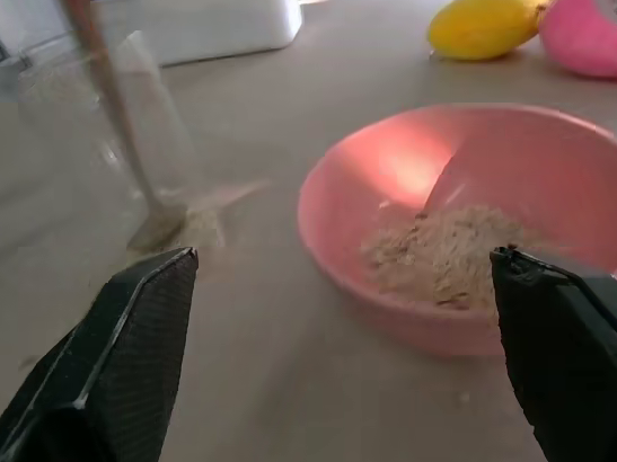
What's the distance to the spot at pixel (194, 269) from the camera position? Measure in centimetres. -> 10.1 cm
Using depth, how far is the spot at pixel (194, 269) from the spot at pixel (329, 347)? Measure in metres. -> 0.097 m
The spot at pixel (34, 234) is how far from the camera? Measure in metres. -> 0.299 m
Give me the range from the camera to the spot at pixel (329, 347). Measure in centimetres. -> 18.3 cm
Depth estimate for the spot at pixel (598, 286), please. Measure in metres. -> 0.070 m
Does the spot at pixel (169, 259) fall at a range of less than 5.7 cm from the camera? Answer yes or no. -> no
